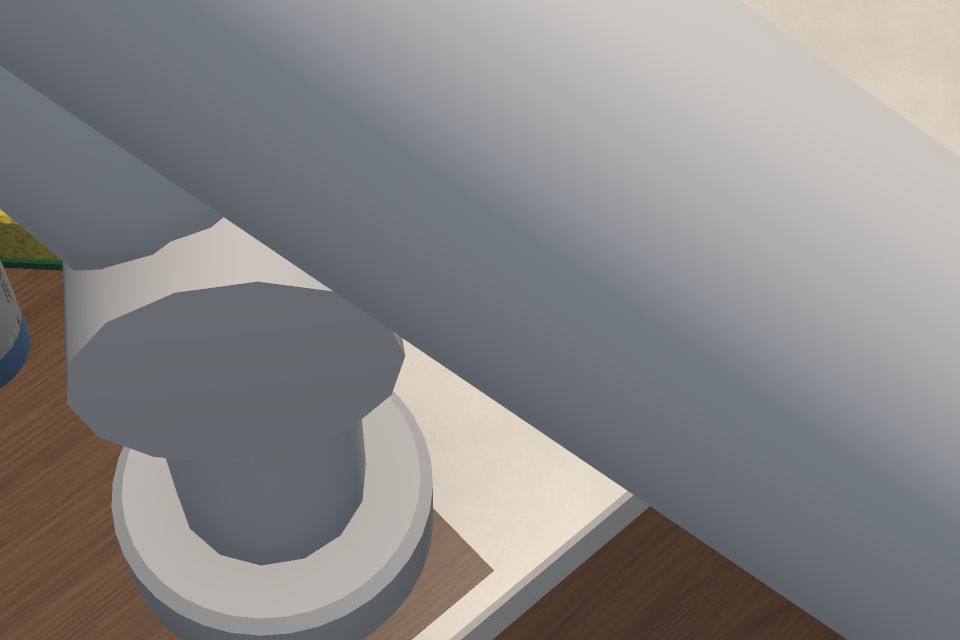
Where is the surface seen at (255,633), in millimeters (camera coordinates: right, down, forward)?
(-69, 97, 472)

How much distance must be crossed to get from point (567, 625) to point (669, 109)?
1017 millimetres

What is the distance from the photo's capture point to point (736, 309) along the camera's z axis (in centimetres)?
17.5

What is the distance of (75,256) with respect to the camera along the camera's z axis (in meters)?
0.341

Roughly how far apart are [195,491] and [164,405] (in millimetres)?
90

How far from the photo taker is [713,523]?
19.4cm

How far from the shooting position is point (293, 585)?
1.565 ft

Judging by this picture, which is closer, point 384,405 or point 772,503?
point 772,503

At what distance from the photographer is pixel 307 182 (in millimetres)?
180

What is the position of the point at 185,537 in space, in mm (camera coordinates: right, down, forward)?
(-93, 69, 485)

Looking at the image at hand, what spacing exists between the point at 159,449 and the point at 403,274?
0.215 meters

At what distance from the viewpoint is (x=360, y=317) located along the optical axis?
34.9cm

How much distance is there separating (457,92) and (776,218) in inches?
1.55

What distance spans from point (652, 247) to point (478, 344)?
26 millimetres

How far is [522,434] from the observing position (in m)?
0.548

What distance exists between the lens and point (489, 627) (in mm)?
522

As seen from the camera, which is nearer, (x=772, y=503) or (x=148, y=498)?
(x=772, y=503)

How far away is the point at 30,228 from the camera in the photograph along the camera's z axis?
33.5cm

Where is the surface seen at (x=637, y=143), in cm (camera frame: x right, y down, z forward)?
(1.8, -2.0, 17.4)

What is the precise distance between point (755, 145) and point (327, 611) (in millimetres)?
327
